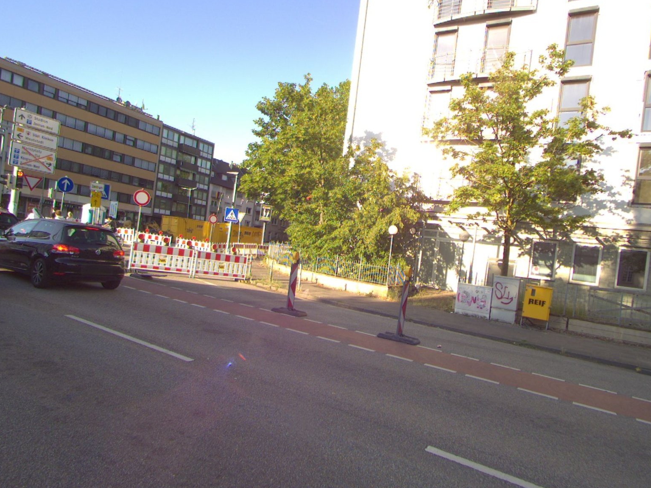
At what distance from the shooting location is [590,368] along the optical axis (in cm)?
843

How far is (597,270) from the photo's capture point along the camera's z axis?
1660 centimetres

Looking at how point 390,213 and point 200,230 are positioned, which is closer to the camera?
point 390,213

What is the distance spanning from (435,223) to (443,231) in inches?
81.1

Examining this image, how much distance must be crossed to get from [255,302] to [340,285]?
6406 mm

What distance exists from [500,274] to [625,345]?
5.42 meters

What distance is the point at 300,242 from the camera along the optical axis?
21264mm

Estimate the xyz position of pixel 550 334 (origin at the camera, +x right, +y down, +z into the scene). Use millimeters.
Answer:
(6543, 2530, 11930)

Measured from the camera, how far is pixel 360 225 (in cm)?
1730

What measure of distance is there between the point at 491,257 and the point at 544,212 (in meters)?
4.79

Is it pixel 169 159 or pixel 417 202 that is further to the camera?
pixel 169 159

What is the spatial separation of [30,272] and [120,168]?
60901 millimetres

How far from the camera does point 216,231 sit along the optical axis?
48330 millimetres

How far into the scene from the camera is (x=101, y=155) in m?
62.8

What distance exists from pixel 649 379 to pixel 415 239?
1288 cm

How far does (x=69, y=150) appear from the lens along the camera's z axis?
57.5 metres

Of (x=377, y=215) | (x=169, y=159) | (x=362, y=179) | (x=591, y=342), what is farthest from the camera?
(x=169, y=159)

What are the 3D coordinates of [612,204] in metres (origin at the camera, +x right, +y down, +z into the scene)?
(11.53, -1.54, 16.53)

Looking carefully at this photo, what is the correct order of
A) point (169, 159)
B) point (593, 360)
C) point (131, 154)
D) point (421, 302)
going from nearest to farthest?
point (593, 360)
point (421, 302)
point (131, 154)
point (169, 159)

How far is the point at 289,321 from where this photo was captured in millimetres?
9169

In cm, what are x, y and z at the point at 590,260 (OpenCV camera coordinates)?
(1088, 66, 1683)

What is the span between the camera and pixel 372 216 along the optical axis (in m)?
17.9

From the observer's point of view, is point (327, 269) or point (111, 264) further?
point (327, 269)
